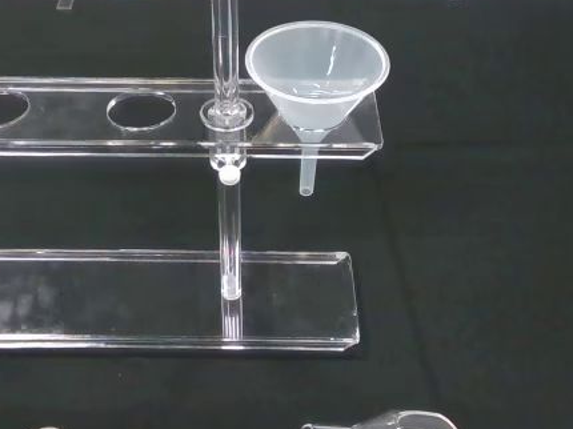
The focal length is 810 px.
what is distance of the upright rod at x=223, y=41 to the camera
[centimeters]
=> It's 49.3 centimeters away.
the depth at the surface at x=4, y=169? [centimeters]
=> 76.1 centimeters or so.
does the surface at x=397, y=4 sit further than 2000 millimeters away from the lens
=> No.
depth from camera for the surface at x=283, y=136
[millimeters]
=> About 512 millimeters.
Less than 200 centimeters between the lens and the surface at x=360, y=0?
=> Yes.
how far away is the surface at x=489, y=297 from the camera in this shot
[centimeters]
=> It's 66.8 centimeters away.
